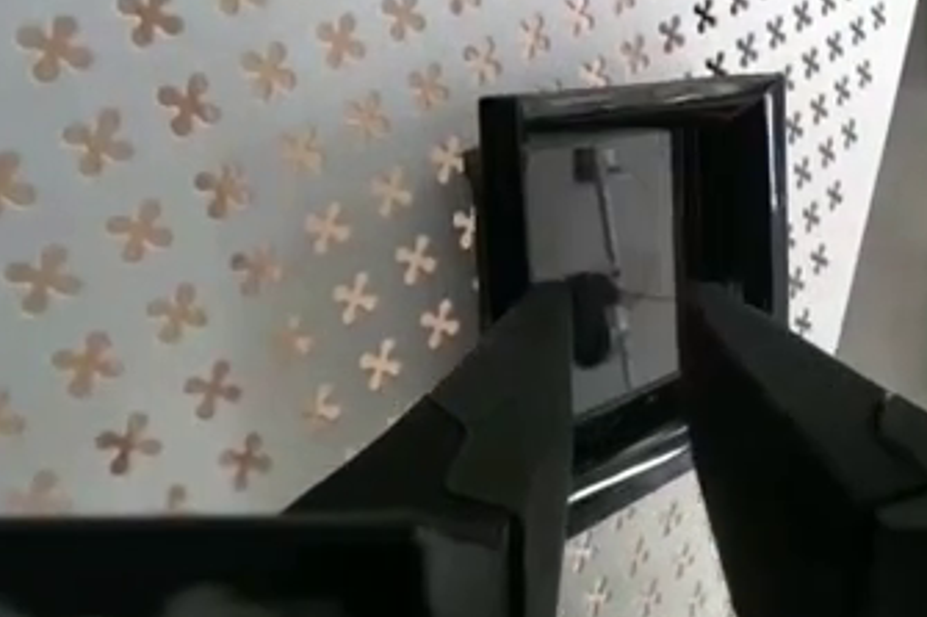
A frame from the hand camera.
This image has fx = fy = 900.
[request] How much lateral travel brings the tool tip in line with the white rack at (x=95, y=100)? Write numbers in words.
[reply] left: sixty-four millimetres
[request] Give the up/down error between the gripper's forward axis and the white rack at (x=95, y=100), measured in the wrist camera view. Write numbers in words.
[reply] up: twenty-eight millimetres
